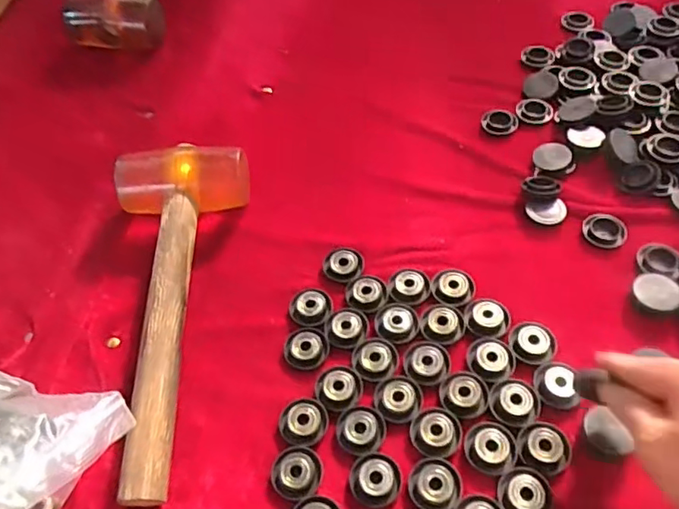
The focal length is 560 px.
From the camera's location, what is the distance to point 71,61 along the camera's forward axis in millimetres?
626

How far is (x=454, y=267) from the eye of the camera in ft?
1.49

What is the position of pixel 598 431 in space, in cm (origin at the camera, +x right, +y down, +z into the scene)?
(16.6, 11.3, 35.5)

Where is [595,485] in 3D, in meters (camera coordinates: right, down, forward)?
(0.162, 0.145, 0.350)

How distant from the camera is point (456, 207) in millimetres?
488

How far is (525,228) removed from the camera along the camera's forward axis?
18.43 inches

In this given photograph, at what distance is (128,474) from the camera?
351 millimetres

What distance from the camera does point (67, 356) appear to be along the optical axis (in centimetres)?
43.5

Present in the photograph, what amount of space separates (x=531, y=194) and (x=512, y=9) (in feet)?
0.94

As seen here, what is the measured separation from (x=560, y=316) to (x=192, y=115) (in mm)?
394

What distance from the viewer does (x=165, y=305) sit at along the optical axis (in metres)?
0.41

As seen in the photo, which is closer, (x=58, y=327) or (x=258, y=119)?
(x=58, y=327)

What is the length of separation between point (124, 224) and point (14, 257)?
9.3 centimetres

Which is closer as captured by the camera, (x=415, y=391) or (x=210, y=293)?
(x=415, y=391)

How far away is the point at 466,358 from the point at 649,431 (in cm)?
14.4

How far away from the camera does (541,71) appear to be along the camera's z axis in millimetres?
580

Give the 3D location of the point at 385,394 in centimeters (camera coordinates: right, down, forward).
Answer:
(3.2, 9.8, 38.9)

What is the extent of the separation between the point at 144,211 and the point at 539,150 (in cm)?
35.8

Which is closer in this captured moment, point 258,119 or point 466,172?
point 466,172

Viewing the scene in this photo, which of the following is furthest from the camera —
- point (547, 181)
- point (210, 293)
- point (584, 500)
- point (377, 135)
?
point (377, 135)

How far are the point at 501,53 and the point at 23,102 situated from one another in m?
0.51

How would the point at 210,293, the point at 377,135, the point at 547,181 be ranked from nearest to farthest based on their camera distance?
the point at 210,293, the point at 547,181, the point at 377,135

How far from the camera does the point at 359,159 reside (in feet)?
1.76
